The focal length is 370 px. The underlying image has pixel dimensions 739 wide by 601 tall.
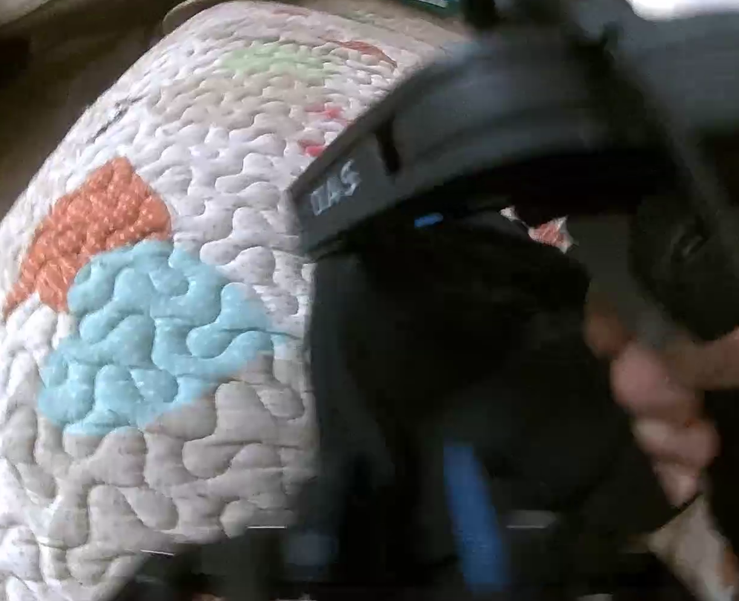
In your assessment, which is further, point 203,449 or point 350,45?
point 350,45

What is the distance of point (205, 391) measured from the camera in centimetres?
11.6

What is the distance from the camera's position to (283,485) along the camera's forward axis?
0.109 m

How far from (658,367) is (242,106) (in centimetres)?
25.1

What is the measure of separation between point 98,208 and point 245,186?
0.076 meters

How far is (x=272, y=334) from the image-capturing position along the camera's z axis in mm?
138

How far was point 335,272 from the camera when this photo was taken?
0.148 meters

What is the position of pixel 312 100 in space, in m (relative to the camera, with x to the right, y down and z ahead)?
(-0.043, -0.146, 0.241)

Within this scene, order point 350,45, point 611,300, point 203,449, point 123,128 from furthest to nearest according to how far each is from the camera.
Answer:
1. point 350,45
2. point 123,128
3. point 203,449
4. point 611,300

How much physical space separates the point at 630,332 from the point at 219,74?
11.52 inches

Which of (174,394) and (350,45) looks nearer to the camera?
(174,394)

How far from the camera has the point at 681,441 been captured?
0.065m

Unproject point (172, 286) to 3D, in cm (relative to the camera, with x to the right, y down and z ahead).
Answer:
(-7.8, -0.8, 13.2)

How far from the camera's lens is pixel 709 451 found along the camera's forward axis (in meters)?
0.059

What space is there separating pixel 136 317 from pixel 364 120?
0.355 feet

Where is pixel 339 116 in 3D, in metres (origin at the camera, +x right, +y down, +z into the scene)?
(-0.023, -0.131, 0.241)

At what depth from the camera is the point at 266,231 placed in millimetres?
164

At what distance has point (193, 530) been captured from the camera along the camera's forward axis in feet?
0.293

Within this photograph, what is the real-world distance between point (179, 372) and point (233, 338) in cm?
2.4

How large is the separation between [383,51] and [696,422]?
1.426 feet

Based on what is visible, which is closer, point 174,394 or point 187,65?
point 174,394

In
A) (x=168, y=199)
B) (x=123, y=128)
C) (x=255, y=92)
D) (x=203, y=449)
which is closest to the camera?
(x=203, y=449)

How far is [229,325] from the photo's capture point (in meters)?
0.133
